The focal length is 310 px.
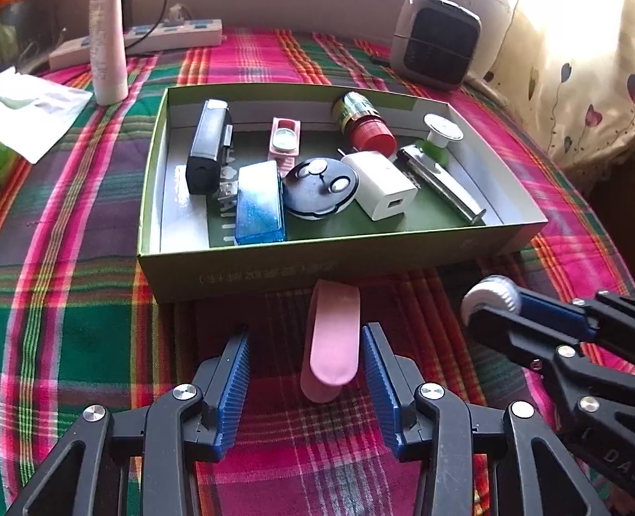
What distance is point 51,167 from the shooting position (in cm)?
15.8

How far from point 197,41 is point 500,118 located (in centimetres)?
45.4

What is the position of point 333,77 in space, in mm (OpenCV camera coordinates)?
(20, -206, 315)

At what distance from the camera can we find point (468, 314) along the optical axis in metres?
0.131

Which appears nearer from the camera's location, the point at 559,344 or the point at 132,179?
the point at 559,344

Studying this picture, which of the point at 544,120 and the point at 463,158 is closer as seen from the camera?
the point at 463,158

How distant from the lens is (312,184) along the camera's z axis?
0.541 ft

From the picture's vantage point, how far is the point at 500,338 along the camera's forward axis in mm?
115

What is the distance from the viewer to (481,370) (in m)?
0.140

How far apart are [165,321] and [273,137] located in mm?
121

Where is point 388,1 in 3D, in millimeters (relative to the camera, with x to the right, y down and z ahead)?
(137, -469, 423)

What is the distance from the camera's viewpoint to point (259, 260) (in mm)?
117

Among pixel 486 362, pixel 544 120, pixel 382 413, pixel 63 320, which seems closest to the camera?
pixel 382 413

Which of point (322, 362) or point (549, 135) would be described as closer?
point (322, 362)

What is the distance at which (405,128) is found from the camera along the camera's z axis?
255 millimetres

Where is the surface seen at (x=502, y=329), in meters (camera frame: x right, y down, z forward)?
(0.079, 0.030, 0.114)

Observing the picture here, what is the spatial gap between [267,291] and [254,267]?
0.021 meters

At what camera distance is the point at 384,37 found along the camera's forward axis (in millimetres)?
481

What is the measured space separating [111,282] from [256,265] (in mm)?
75

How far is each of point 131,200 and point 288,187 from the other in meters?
0.092

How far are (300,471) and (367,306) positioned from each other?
8.2 centimetres

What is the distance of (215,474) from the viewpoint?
3.61 inches

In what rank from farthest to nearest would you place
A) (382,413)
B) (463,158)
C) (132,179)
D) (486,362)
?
(463,158) > (132,179) > (486,362) > (382,413)
